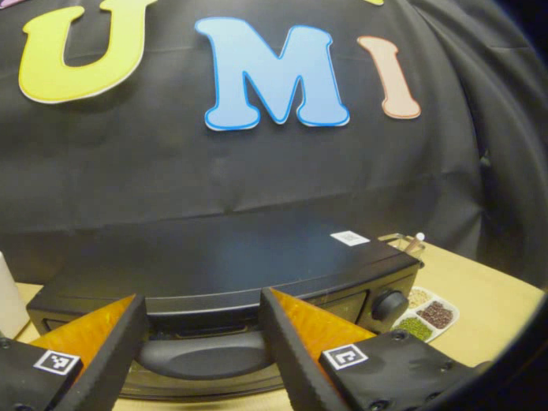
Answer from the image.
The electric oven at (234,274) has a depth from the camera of 21 centimeters.
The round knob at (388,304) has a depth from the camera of 20 centimeters.
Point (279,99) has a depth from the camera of 50 centimeters.
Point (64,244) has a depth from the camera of 38 centimeters.
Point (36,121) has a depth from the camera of 30 centimeters.
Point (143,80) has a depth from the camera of 39 centimeters.
